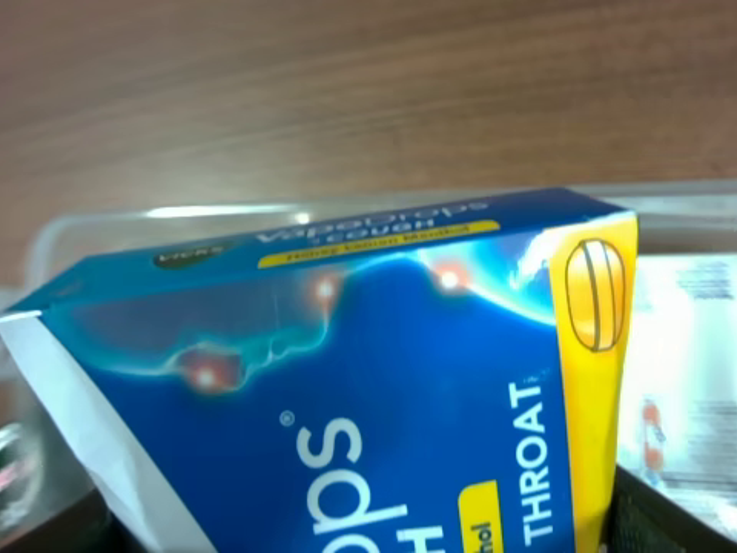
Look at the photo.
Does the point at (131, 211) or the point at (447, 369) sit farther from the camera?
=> The point at (131, 211).
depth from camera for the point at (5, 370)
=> 367 mm.
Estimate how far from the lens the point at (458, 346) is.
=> 62 mm.
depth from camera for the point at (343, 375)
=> 62 mm.
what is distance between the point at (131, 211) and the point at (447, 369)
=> 339 mm.
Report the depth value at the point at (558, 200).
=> 70 mm.
